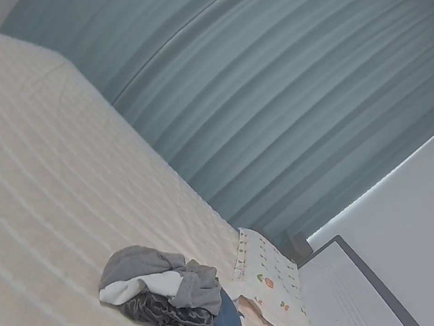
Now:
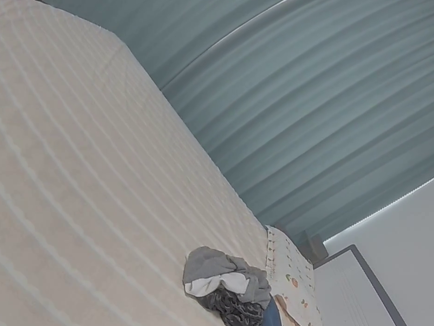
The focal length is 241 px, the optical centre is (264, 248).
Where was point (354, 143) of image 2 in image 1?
[322, 128]
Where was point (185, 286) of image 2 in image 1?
[100, 293]
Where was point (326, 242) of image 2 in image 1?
[309, 239]
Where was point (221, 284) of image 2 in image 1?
[142, 286]
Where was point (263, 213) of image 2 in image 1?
[237, 216]
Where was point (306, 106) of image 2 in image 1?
[265, 96]
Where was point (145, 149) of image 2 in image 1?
[73, 150]
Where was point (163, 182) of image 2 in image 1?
[91, 182]
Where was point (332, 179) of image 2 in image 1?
[305, 169]
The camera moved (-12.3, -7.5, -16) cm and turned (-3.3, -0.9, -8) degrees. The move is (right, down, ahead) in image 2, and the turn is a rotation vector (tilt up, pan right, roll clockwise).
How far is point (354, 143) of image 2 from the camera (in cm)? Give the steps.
Same point in image 1: (322, 128)
Lens distortion: too large to triangulate
Depth ≈ 162.6 cm
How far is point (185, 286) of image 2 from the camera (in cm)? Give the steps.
Same point in image 1: (100, 293)
Lens distortion: too large to triangulate
Depth ≈ 57.4 cm
